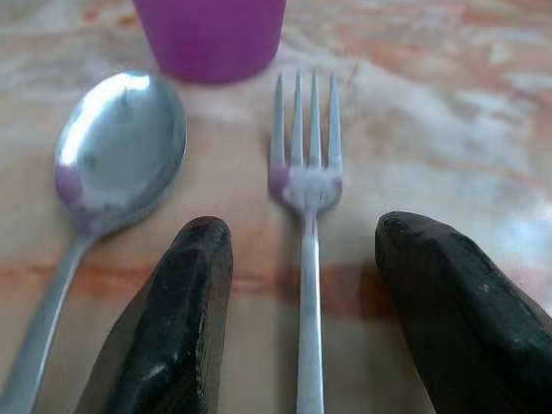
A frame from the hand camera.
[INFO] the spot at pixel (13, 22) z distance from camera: 19.8 centimetres
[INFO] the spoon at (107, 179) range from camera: 10.9 centimetres
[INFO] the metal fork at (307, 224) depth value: 11.1 centimetres
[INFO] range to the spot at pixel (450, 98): 15.4 centimetres
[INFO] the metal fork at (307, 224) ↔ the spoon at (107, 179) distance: 5.7 centimetres
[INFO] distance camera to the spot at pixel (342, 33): 18.8 centimetres
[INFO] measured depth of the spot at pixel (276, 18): 14.1 centimetres
